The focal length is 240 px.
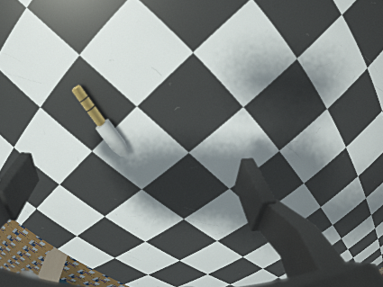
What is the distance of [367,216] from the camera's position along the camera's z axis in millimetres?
251

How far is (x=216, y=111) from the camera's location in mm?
159

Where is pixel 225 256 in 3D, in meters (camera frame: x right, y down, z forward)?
(0.039, 0.124, 0.247)

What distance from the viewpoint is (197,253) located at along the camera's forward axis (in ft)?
0.783

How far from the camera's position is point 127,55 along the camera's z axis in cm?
13.5

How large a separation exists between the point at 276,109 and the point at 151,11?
4.12 inches

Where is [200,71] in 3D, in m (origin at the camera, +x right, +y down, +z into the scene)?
(0.006, -0.044, 0.144)

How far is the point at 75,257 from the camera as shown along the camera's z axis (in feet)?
0.777

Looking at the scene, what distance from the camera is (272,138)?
0.571 ft

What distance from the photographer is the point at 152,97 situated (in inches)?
5.90

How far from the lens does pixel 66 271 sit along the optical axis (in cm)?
163.2

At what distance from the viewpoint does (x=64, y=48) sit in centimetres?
12.7

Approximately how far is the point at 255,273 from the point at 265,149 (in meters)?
0.190

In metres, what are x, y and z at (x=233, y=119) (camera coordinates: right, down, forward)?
(0.029, -0.016, 0.163)
